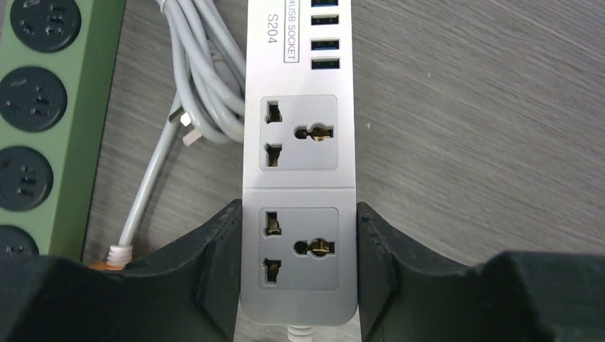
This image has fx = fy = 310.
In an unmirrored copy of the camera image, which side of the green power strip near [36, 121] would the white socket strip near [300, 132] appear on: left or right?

right

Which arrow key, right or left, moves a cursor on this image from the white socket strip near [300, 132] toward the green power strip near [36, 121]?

left

